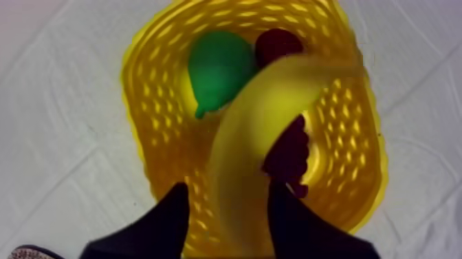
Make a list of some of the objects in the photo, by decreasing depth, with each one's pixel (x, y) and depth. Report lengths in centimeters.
- dark red toy fruit: [273, 44], 24.2 cm
- yellow plastic basket: [346, 178], 23.3 cm
- green toy pear: [221, 63], 22.5 cm

